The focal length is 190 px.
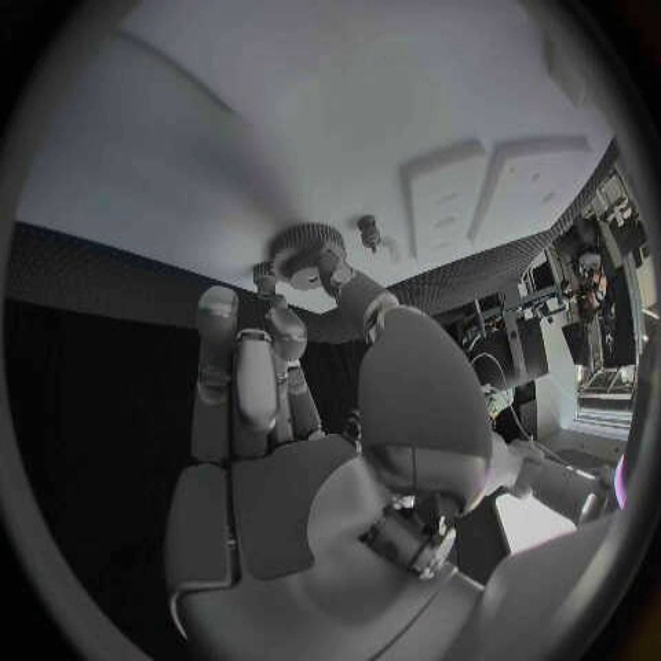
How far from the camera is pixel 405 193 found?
0.103m

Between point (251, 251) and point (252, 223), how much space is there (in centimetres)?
2.8

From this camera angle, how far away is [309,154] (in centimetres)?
7.4

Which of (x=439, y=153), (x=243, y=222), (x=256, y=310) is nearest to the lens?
(x=439, y=153)

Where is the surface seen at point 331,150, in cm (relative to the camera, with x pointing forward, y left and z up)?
(7.3, -0.3, 6.9)

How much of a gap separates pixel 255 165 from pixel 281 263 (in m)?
0.064

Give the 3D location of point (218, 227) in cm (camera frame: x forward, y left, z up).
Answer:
(10.1, 6.9, 5.2)

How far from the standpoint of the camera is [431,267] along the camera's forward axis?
8.74 inches

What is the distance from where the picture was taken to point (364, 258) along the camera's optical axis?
0.576 feet

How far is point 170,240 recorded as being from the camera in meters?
0.094

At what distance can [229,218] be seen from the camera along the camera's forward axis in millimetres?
98

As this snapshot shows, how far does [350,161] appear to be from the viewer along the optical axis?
0.081 m

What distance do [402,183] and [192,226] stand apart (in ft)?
0.436

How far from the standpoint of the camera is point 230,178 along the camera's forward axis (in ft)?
0.244

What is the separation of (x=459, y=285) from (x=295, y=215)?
0.378 meters

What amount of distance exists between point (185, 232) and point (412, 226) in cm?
17.0

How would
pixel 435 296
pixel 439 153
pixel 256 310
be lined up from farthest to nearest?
pixel 435 296 > pixel 256 310 > pixel 439 153

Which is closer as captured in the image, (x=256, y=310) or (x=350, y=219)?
(x=350, y=219)

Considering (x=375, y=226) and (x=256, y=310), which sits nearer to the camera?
(x=375, y=226)

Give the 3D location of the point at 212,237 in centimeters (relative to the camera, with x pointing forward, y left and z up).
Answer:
(10.7, 7.7, 5.0)

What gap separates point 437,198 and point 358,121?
79 millimetres

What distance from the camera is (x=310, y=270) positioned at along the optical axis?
0.132 metres

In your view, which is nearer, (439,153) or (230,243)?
(439,153)
